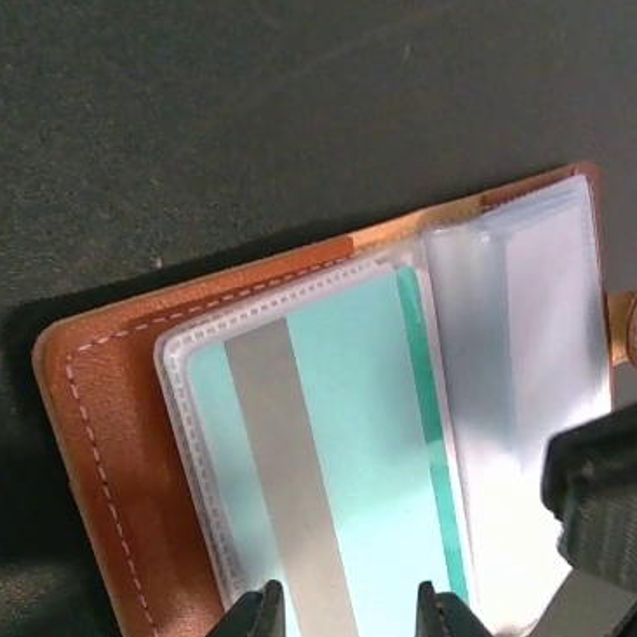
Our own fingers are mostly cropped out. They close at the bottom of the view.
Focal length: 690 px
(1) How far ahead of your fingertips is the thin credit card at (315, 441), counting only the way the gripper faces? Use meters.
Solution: 0.028 metres
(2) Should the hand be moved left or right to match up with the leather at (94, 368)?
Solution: Left
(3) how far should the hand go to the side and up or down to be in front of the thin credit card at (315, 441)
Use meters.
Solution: 0.006 metres to the left, 0.014 metres up
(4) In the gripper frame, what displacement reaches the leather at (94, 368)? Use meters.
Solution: 0.034 metres to the left, 0.035 metres up, 0.011 metres forward
